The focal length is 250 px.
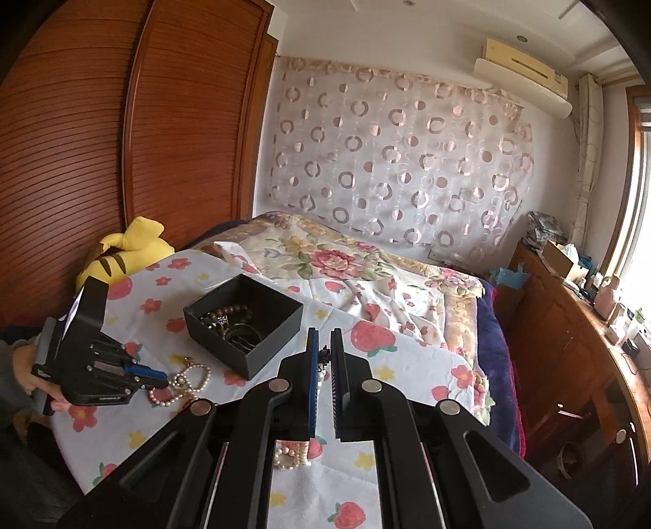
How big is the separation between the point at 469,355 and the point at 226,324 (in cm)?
83.0

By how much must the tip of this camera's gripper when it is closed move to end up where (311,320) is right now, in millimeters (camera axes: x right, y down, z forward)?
(-22, 42, 297)

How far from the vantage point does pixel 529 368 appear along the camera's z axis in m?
1.049

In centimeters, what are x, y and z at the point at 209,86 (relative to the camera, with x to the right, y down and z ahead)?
(-52.8, -86.5, 81.8)

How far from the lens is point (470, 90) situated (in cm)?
131.7

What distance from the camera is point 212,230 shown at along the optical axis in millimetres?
1256

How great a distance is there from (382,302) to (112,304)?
89.5 cm

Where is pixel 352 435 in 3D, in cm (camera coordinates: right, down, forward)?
(0.9, 5.1, 6.7)

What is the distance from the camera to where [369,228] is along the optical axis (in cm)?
214.6

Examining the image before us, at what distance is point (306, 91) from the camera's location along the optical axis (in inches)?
69.85

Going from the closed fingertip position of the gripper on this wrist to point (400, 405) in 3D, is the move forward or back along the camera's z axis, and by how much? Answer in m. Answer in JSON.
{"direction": "back", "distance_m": 0.061}

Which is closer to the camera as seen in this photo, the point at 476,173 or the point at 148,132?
the point at 148,132

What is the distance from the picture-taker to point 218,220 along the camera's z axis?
1303 millimetres

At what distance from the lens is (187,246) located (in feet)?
3.571

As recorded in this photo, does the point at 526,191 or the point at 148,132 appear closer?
the point at 148,132

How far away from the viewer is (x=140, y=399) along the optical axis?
0.225 metres

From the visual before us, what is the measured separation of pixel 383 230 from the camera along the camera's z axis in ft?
6.911

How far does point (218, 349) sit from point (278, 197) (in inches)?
86.75

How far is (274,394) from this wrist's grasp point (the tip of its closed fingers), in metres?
0.058

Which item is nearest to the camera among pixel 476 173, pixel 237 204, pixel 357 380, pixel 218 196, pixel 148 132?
pixel 357 380

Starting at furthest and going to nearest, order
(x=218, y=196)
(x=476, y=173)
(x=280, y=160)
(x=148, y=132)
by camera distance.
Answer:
(x=280, y=160)
(x=476, y=173)
(x=218, y=196)
(x=148, y=132)

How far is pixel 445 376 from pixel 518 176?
6.499 feet

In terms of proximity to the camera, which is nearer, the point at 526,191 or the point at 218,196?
the point at 218,196

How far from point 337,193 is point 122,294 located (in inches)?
76.78

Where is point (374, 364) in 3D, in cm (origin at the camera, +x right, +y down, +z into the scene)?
(7.6, 13.7, 35.9)

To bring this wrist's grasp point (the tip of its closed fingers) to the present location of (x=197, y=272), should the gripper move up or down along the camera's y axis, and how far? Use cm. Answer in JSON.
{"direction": "up", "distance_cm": 4.2}

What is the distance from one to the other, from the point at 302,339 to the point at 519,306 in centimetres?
177.6
